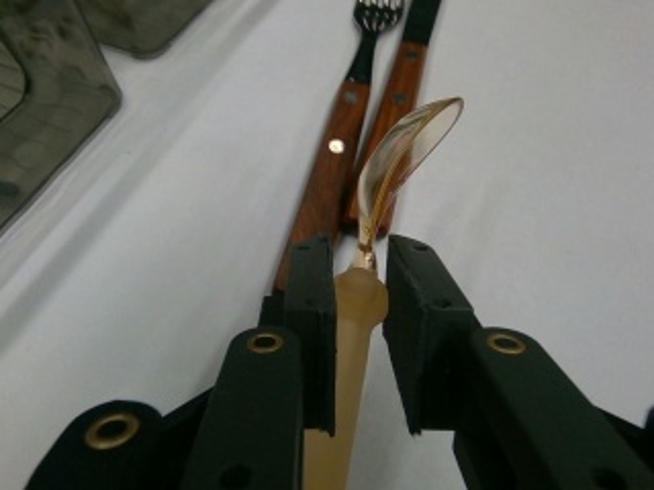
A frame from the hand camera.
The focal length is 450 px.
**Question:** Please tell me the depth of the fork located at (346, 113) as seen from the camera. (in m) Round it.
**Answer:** 0.18 m

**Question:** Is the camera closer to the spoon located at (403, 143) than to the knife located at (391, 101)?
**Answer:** yes

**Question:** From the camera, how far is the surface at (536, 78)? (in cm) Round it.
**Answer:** 20 cm

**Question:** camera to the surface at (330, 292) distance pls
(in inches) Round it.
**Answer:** 3 in

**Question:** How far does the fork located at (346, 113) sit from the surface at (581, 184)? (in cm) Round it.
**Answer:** 9 cm

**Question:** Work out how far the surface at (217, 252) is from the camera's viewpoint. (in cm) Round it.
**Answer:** 16 cm

